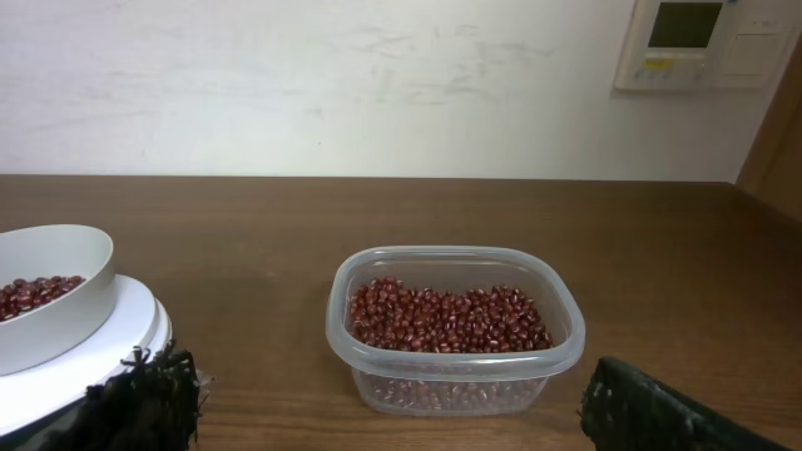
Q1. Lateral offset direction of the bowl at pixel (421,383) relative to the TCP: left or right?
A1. Right.

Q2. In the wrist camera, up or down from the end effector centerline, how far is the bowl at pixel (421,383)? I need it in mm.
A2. Down by 115 millimeters.

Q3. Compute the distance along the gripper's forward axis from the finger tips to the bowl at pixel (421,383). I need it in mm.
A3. 109 millimeters.

